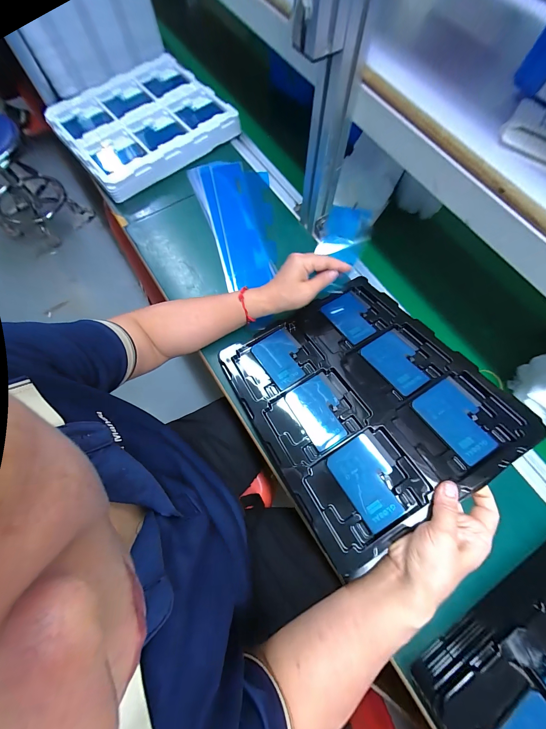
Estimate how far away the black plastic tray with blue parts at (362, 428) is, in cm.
36.5
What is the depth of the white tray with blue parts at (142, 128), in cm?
59.8
